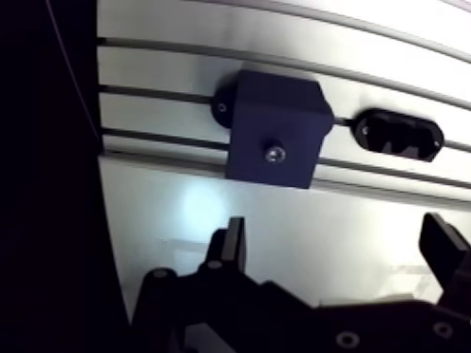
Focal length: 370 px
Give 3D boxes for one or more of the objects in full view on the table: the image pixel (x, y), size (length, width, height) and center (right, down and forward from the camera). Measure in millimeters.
1. dark blue box: [280, 124], [79, 76, 72], [35, -44, 316] mm

